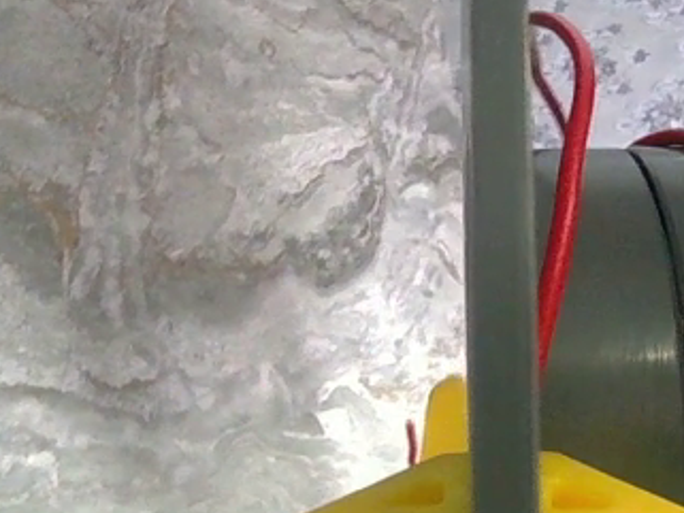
Of point (416, 309) and point (41, 101), the more remote from the camera is point (416, 309).
By my estimate, point (418, 205) is 0.640 m from the camera.
Out of point (442, 354) and point (480, 164), closest to the camera is point (480, 164).
The image puts point (165, 224) at a depth of 0.443 m.
From where the picture was taken, point (452, 252) is about 0.674 m away.
